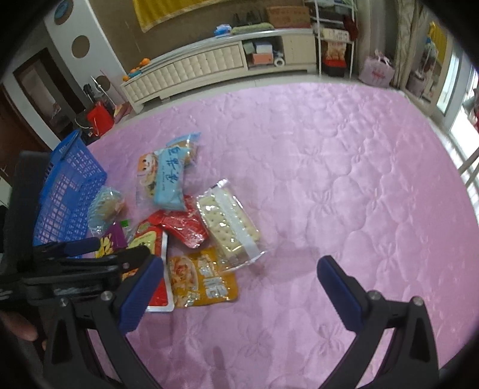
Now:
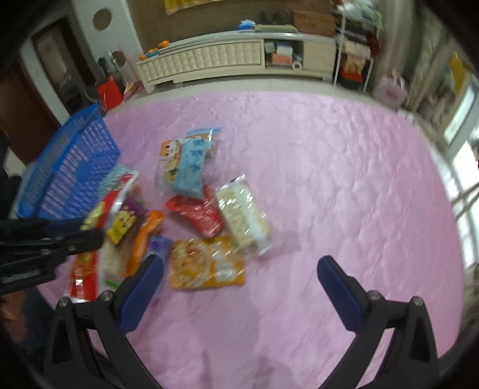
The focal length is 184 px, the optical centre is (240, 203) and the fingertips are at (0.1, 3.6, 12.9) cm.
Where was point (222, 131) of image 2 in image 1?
[202, 136]
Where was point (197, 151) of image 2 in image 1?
[172, 161]
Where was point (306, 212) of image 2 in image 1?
[300, 208]
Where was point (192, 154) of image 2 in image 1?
[168, 164]
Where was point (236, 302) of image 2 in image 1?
[231, 319]
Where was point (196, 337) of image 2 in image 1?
[195, 357]
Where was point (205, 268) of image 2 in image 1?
[194, 285]
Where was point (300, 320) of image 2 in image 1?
[306, 334]
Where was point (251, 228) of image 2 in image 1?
[237, 235]
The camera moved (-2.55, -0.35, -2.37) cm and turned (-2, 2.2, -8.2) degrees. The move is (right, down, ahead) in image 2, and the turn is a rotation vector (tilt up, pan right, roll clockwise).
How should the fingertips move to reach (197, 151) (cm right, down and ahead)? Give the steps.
In image 1: (172, 161)
Lens distortion: too large to triangulate
Estimated depth ≈ 23.0 cm
Right of the camera ≈ -5.7 cm
Down from the camera ≈ -6.8 cm
From the fingertips = (right, down, depth) - fingertips = (-5.7, -6.8, 23.0) - (0.1, 3.6, 12.9) = (-5.8, -10.4, 10.1) cm
Between the fingers? no
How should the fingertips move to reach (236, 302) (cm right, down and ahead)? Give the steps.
In image 1: (231, 319)
Lens distortion: too large to triangulate
Estimated depth ≈ 17.7 cm
Right of the camera ≈ -0.5 cm
Down from the camera ≈ 10.6 cm
From the fingertips = (right, down, depth) - fingertips = (-0.5, 10.6, 17.7) - (0.1, 3.6, 12.9) = (-0.6, 7.0, 4.8) cm
Between the fingers? no
